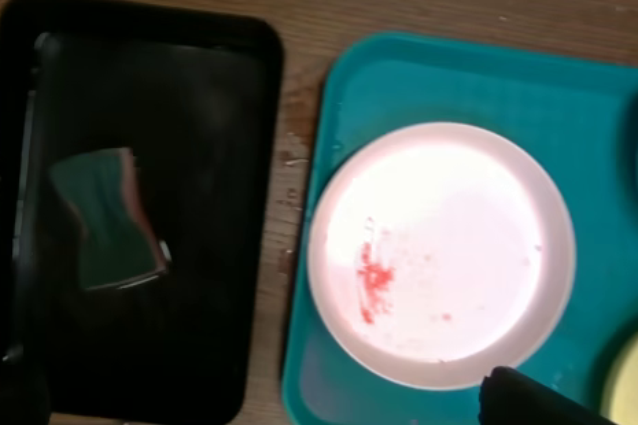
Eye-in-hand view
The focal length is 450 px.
Vertical direction of the white plate near x=443, y=243 from the black tray near x=150, y=78 in the frame: down
In the image, the white plate near x=443, y=243 is, relative to the black tray near x=150, y=78, on the right.
